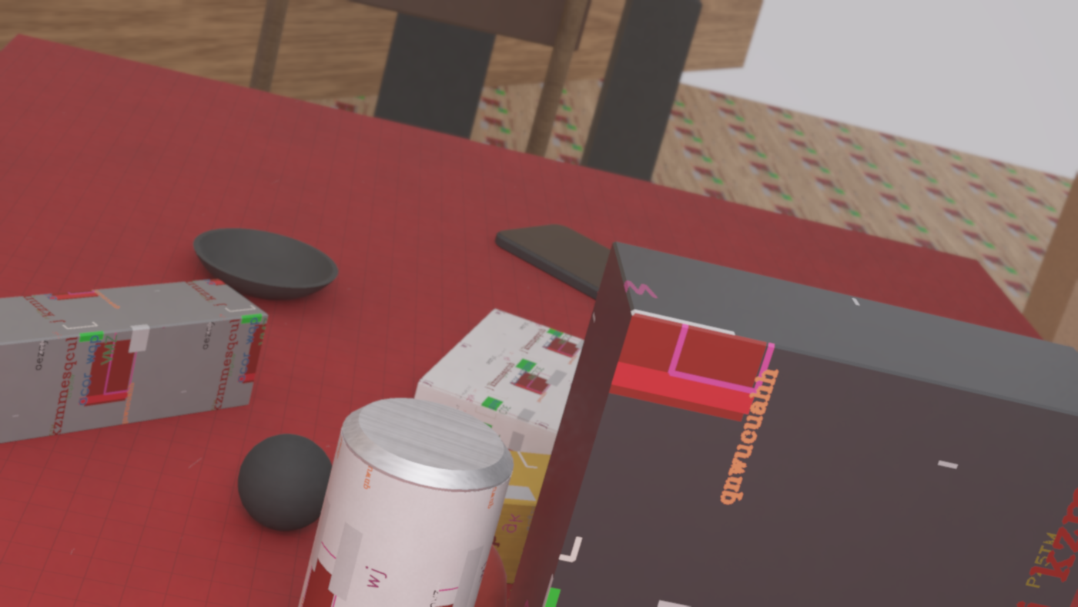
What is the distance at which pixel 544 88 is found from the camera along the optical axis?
232.8cm

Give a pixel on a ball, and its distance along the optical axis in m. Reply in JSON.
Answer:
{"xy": [284, 481], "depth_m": 0.693}

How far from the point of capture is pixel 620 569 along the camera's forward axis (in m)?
0.511

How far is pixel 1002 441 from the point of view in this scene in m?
0.502

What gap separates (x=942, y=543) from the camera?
514 millimetres

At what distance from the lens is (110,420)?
757 mm

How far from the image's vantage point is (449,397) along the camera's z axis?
843 mm

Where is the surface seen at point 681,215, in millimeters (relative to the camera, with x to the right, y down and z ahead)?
(106, -65, 1287)

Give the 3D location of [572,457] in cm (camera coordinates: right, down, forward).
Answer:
(1.0, 4.7, 52.4)

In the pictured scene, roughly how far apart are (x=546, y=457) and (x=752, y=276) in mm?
235

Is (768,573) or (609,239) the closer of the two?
(768,573)

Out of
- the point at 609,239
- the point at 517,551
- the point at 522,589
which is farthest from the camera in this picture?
the point at 609,239

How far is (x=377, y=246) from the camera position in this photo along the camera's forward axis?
1058 mm

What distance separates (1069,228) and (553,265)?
279.7 centimetres

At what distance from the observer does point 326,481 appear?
27.69 inches

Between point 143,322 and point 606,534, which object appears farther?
point 143,322

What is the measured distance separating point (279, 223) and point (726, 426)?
598 millimetres

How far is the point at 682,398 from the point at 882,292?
0.775 meters
